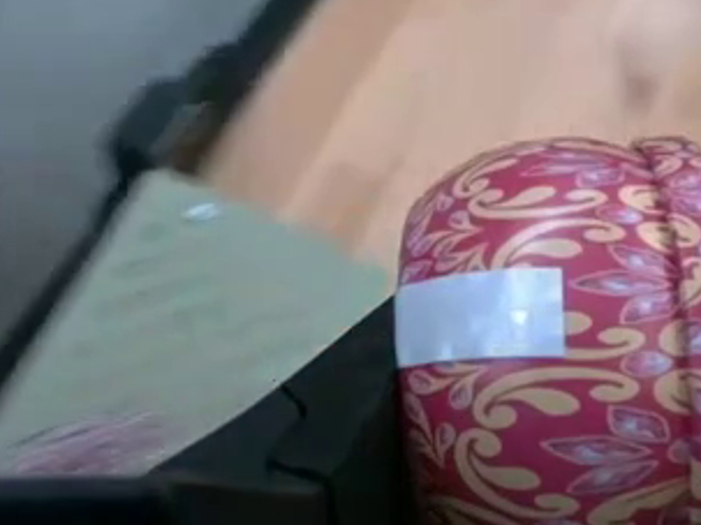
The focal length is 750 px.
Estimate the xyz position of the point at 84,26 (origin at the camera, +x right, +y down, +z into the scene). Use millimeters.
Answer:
(-449, -409, 1367)

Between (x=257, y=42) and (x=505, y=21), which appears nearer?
(x=257, y=42)

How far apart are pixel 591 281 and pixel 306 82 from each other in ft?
1.373

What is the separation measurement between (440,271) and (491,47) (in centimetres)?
45.7

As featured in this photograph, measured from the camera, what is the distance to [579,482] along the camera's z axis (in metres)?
0.072

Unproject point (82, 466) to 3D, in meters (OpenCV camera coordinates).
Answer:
(-0.071, 0.054, 0.225)

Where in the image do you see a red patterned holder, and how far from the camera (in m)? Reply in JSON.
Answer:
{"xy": [581, 366], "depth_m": 0.071}

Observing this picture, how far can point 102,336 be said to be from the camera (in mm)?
274

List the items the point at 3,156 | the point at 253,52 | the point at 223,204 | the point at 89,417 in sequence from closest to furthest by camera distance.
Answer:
the point at 89,417 → the point at 223,204 → the point at 253,52 → the point at 3,156

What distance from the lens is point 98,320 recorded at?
10.82 inches

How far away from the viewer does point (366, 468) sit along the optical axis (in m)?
0.072

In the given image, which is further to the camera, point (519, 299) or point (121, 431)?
point (121, 431)

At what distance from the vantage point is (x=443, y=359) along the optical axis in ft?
0.258

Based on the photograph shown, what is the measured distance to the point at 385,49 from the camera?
48.9 centimetres

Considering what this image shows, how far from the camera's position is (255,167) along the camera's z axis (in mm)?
450

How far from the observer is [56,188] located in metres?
1.271

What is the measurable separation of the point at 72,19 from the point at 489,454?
1449mm

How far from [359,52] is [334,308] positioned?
0.248 metres
